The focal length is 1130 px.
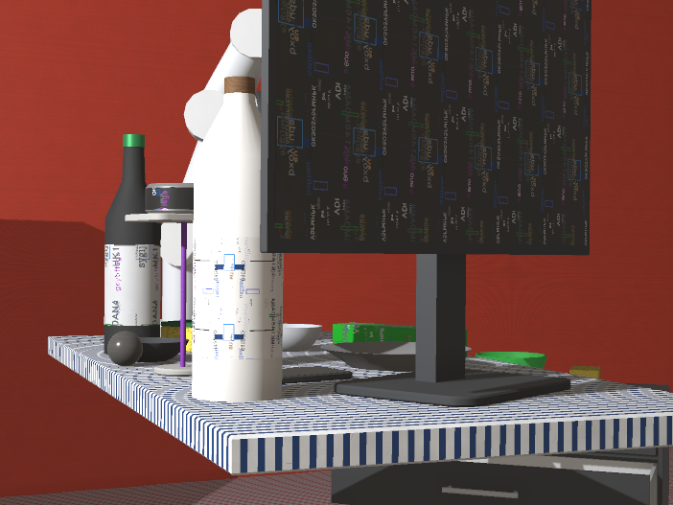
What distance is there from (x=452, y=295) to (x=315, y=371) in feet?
0.630

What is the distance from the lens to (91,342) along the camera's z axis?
1.729 metres

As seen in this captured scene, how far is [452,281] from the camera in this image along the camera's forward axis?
117.2 centimetres

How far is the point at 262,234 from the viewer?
93.9 cm

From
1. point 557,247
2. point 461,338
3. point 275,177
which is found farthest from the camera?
point 557,247

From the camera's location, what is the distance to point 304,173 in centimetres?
97.2

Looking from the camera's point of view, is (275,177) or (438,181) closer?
(275,177)

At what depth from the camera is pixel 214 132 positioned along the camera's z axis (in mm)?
1083

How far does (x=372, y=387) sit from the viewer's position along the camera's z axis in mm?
1102

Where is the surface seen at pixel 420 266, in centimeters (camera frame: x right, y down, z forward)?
(8.6, 1.5, 116.1)

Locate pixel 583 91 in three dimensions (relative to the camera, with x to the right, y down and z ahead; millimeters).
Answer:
(300, -196, 1375)

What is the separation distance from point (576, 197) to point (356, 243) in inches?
17.08

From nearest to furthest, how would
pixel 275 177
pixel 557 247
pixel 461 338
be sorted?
1. pixel 275 177
2. pixel 461 338
3. pixel 557 247

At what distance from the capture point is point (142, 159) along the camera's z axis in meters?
1.551

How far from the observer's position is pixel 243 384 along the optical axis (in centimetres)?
106.4

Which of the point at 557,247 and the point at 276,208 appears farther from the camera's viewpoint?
the point at 557,247

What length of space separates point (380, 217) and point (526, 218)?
0.275 m

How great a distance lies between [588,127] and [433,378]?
0.422m

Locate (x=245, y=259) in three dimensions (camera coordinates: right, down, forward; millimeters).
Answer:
(-85, 6, 1064)

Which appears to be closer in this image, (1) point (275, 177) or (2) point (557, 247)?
(1) point (275, 177)

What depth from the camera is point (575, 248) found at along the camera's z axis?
1363 millimetres

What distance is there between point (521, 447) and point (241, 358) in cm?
27.5

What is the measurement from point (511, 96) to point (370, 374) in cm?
35.6
